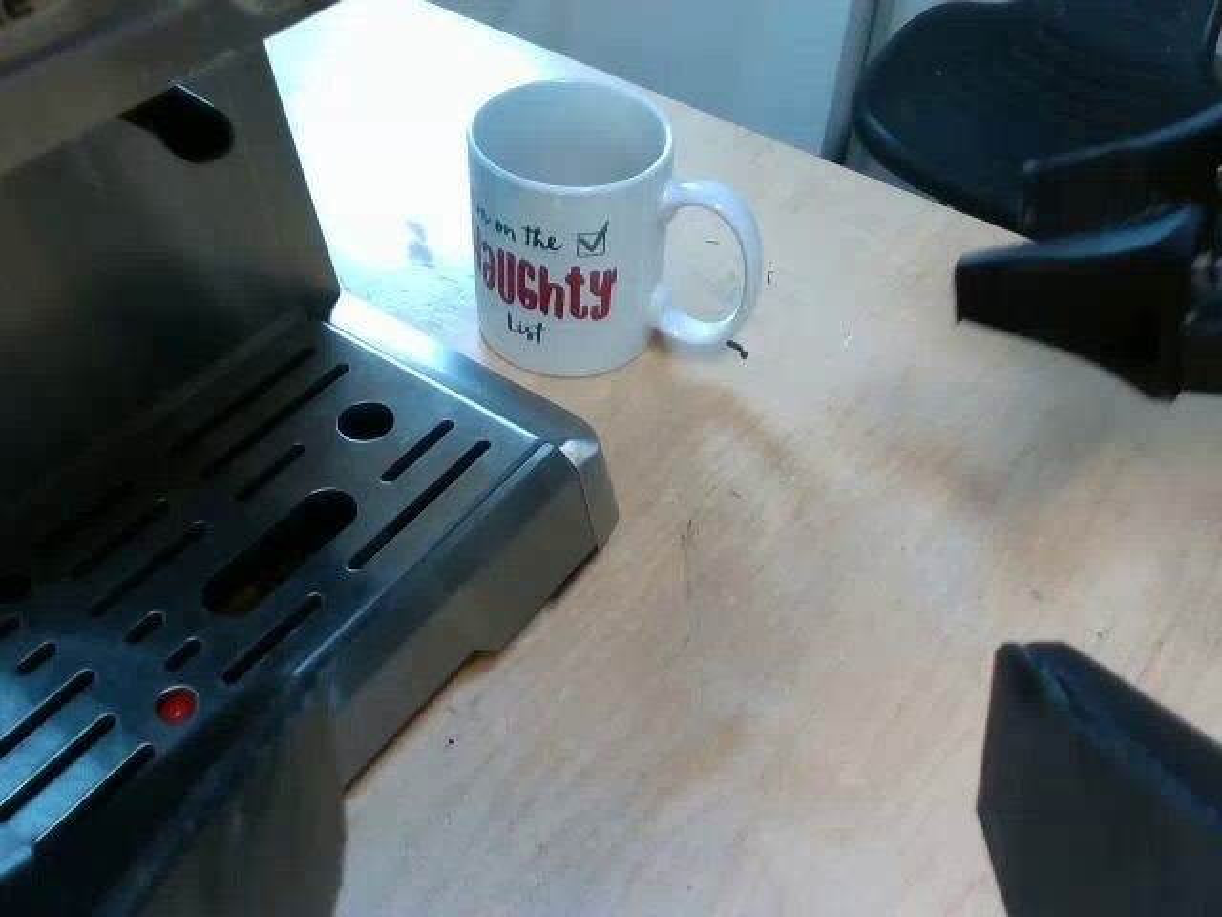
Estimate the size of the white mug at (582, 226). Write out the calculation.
True size: about 10.9 cm
Edge pixels: (475, 233), (753, 217)
Apparent size = sqrt((753 - 475)^2 + (233 - 217)^2) = 278 px
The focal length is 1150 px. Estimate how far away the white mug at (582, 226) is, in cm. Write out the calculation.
Distance = focal length * true size / apparent size = 1150 * 10.9 / 278 = 45.1 cm
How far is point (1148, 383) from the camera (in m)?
0.349
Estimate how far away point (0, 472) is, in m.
0.341
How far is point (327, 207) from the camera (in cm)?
56.4
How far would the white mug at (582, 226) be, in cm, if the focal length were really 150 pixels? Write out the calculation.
Distance = focal length * true size / apparent size = 150 * 10.9 / 278 = 5.9 cm
